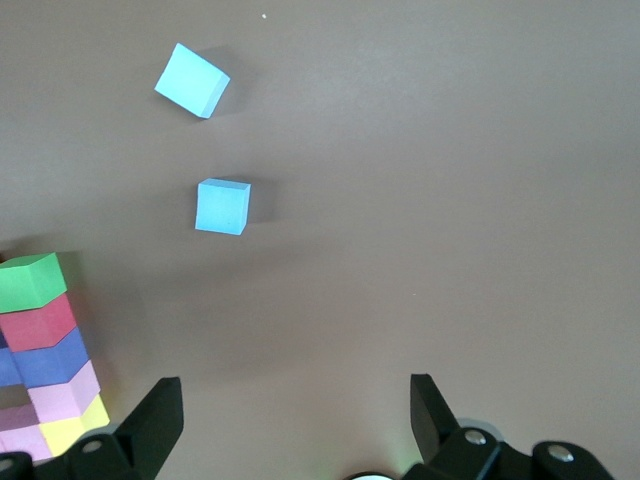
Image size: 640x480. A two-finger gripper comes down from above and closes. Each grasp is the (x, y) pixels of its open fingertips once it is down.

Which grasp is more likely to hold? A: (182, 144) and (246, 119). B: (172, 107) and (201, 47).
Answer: B

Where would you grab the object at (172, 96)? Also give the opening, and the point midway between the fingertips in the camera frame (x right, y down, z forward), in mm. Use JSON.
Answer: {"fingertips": [[160, 69], [230, 96]], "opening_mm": 89, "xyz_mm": [-159, -199, 484]}

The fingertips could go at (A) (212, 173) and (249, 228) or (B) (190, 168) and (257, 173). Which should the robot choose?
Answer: A

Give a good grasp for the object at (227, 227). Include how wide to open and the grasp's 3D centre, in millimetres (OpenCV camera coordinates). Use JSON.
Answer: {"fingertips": [[195, 201], [253, 209]], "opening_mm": 79, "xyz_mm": [-134, -50, 531]}

